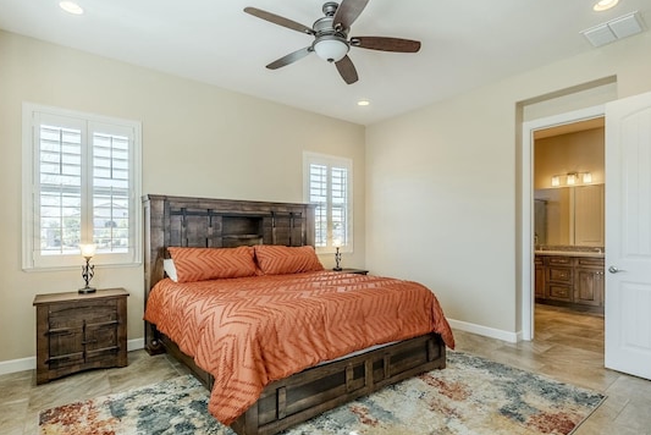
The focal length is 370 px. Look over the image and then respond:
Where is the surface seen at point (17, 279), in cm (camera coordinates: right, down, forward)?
(-277, 56, 335)

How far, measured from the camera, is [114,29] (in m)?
3.31

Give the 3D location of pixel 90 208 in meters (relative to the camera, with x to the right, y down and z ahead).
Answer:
(-2.30, -0.09, 3.67)

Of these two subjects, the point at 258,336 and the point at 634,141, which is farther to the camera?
the point at 634,141

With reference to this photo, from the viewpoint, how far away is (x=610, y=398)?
8.74 feet

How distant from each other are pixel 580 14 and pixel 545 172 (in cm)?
435

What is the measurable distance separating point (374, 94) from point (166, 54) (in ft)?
7.90

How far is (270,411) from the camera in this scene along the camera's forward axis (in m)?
2.21

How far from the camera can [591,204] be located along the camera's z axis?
6039mm

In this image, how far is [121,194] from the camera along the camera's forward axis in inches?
152

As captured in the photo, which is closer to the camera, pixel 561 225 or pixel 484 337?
pixel 484 337

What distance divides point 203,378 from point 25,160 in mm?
2567

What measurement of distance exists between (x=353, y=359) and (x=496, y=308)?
2445 mm

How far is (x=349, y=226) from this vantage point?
5.85 m

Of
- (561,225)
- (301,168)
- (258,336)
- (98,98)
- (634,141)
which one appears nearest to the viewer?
(258,336)

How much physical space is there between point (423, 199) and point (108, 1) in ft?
13.2

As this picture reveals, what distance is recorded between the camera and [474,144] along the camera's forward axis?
4.54m

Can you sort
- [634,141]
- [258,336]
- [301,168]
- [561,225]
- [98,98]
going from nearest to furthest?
1. [258,336]
2. [634,141]
3. [98,98]
4. [301,168]
5. [561,225]

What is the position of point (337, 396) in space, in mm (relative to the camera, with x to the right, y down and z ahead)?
(89, 1261, 2535)

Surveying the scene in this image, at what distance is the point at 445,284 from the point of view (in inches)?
190

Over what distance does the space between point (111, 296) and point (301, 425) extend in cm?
213

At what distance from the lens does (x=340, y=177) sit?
5.77 m
